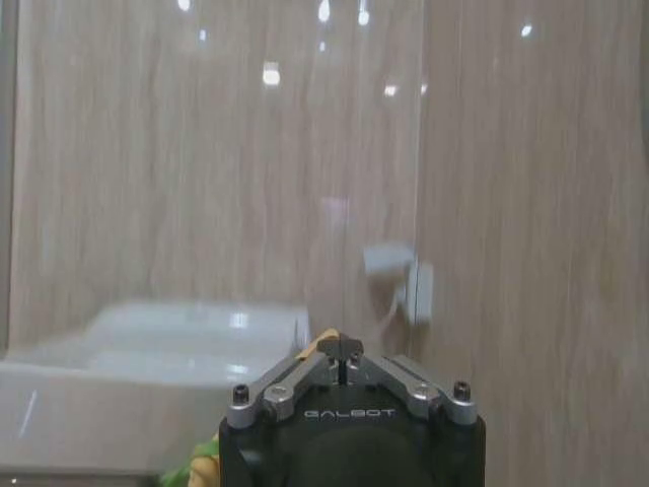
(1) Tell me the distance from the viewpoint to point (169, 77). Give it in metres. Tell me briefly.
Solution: From the lens, point (169, 77) is about 0.780 m away.
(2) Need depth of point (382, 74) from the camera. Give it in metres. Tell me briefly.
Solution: Point (382, 74) lies at roughly 0.800 m from the camera.
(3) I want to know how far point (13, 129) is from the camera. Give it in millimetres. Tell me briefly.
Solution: Measured from the camera, point (13, 129) is 756 mm away.
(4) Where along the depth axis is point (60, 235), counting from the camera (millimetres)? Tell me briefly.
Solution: Point (60, 235) appears at a camera distance of 766 mm.
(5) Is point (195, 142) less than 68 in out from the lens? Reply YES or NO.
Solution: YES
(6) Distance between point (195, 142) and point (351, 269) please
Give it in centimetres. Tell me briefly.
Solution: A straight line from point (195, 142) to point (351, 269) would be 44.2 cm long.
